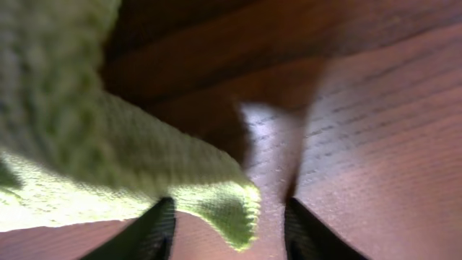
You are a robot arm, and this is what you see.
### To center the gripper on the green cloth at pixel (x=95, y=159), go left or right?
left

